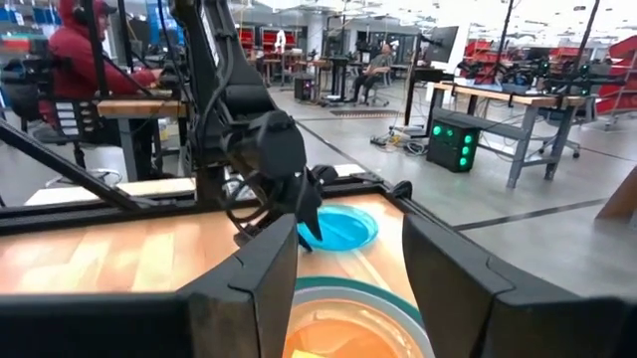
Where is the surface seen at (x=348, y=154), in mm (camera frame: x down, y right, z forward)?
(-267, 346, 3598)

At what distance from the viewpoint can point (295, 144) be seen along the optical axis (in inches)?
15.40

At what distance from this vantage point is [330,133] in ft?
14.340

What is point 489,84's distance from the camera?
134.21 inches

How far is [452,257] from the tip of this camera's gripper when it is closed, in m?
0.042

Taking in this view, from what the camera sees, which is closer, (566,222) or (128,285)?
(128,285)

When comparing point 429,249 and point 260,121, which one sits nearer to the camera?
point 429,249

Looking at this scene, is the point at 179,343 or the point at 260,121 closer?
the point at 179,343

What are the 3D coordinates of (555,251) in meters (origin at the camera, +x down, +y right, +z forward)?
(0.475, 1.554, 2.077)

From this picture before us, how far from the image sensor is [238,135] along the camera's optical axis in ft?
1.329

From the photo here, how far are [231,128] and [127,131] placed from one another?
4.959 feet

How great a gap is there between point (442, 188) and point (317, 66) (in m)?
3.269

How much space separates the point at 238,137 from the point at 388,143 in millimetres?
3706

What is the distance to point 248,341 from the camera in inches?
2.12

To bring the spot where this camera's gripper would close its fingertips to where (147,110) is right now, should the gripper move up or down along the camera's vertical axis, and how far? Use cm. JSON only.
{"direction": "up", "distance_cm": 35.4}

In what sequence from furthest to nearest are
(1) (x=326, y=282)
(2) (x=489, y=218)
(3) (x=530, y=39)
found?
(3) (x=530, y=39) → (2) (x=489, y=218) → (1) (x=326, y=282)

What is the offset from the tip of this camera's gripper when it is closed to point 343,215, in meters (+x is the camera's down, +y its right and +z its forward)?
(0.050, 0.038, 0.494)

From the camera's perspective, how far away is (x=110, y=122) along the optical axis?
64.46 inches

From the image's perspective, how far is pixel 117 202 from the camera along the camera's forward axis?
54.5 cm

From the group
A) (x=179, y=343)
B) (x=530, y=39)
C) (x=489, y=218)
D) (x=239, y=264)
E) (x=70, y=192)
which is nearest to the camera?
(x=179, y=343)

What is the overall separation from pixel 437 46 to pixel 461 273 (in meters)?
3.995

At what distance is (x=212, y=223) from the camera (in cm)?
56.1

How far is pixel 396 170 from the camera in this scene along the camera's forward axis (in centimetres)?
323.3

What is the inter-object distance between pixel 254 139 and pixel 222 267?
0.318 m

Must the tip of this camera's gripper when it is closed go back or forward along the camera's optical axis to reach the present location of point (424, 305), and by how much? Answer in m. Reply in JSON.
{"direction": "back", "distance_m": 0.021}

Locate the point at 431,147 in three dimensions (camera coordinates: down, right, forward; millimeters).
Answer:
(-340, 1251, 3535)

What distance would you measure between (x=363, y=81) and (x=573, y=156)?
3.068 meters
